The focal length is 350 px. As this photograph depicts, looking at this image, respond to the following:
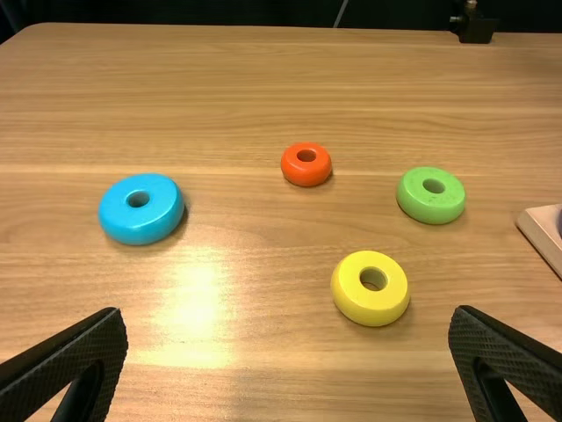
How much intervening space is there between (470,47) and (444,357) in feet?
1.606

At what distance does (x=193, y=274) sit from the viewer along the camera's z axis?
233 millimetres

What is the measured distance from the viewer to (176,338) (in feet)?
0.662

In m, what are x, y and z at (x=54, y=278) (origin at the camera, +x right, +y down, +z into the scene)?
(-0.154, 0.046, 0.228)

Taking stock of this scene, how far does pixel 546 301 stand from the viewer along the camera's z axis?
0.224 m

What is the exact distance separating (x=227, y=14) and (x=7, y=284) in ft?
1.679

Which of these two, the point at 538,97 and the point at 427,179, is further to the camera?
the point at 538,97

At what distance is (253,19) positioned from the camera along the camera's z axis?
1.856 ft

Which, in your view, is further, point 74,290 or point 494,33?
point 494,33

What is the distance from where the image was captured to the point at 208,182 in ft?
0.970

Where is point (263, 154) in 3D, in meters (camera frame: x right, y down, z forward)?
(-0.019, -0.051, 0.323)

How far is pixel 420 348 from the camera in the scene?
0.660ft

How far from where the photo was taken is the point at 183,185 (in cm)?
29.1

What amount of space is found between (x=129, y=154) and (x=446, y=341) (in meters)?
0.297

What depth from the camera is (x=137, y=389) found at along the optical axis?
0.599 feet

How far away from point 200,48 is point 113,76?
0.415 ft

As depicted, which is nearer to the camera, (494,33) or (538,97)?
(538,97)

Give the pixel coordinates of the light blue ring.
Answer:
[140, 224]
